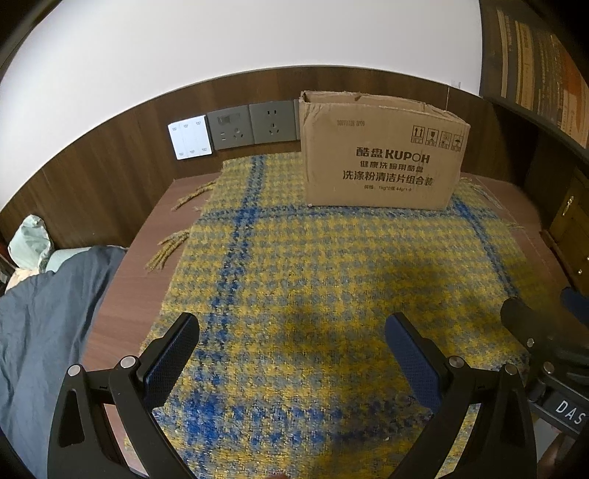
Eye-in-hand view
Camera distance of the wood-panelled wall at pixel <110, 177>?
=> It's 44.5 cm away.
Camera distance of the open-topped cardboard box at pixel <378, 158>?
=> It's 25.6 cm away.
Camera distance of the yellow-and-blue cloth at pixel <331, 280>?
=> It's 23.4 cm away.
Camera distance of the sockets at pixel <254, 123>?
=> It's 38.3 cm away.
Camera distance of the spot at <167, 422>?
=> It's 13.5 cm away.
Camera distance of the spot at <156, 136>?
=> It's 38.7 cm away.
